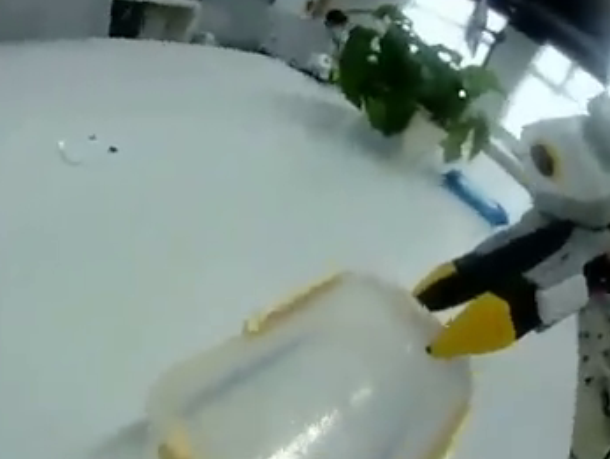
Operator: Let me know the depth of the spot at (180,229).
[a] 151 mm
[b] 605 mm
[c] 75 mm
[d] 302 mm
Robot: [d] 302 mm
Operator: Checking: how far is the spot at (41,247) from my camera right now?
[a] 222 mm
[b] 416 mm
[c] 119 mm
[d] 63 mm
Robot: [a] 222 mm
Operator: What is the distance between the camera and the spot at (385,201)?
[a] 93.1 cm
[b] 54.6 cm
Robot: [b] 54.6 cm
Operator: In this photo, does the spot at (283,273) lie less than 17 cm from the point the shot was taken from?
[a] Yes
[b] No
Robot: [b] No
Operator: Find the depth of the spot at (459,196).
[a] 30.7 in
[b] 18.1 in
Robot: [a] 30.7 in
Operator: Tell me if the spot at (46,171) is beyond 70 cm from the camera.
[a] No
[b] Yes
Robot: [a] No
